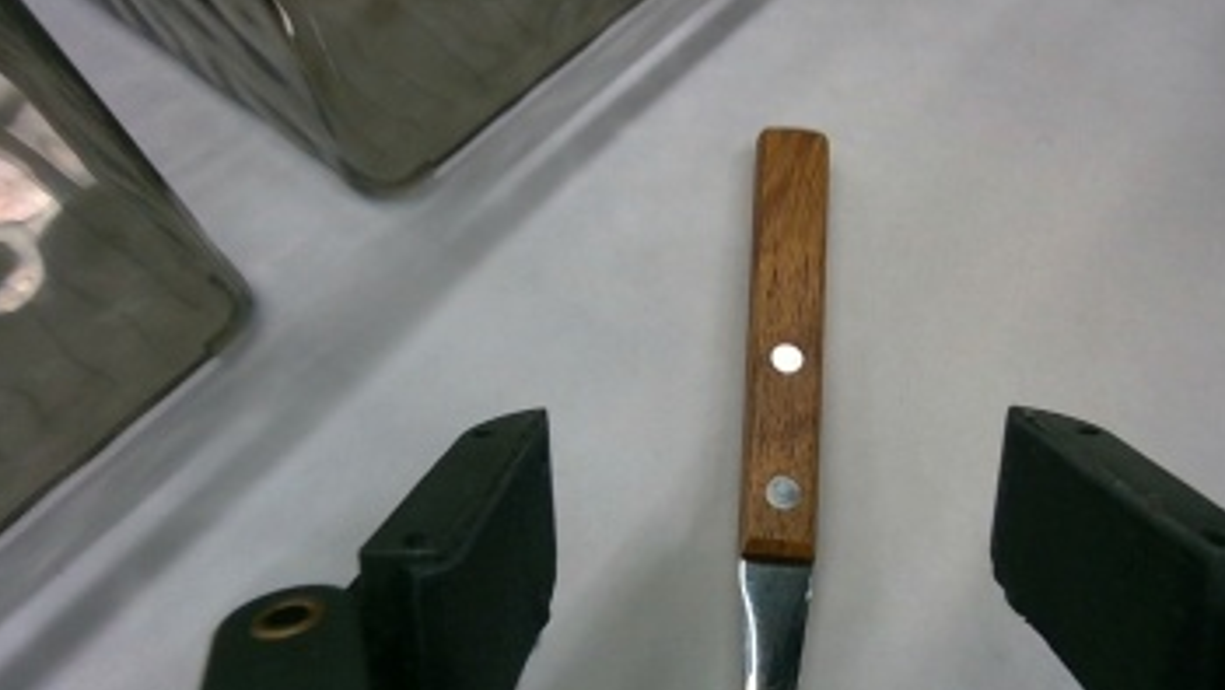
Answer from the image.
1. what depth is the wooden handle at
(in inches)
approx. 5.8 in
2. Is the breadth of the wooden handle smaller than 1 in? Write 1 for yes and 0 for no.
1
